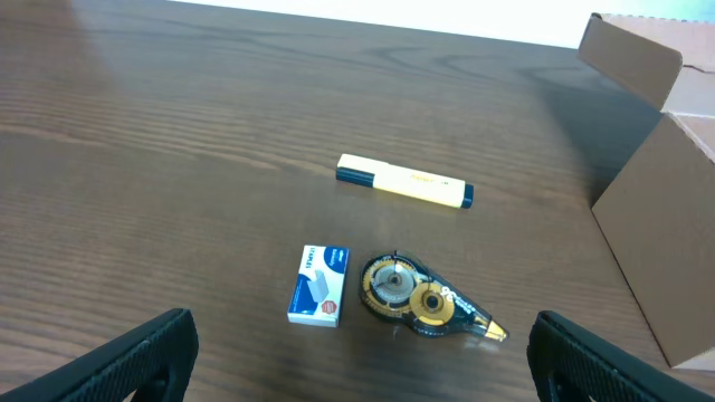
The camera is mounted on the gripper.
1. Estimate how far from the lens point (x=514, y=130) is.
approx. 38.6 cm
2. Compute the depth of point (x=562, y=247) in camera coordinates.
approx. 28.2 cm
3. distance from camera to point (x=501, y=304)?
approx. 24.6 cm
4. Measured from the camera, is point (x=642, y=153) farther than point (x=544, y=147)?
no
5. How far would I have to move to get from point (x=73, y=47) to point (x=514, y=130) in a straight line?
approx. 54.0 cm
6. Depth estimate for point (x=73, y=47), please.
approx. 44.9 cm
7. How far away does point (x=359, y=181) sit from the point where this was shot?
approx. 31.1 cm
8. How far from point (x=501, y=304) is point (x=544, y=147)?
approx. 19.7 cm
